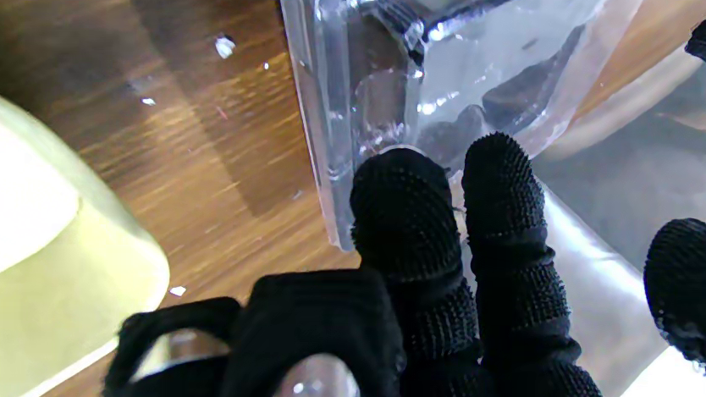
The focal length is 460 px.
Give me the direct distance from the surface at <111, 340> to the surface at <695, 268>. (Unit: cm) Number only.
15.0
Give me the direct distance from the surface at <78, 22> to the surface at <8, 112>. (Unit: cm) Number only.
4.7
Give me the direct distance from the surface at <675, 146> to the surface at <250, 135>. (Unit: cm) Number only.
51.2
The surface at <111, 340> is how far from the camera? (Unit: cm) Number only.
14.4
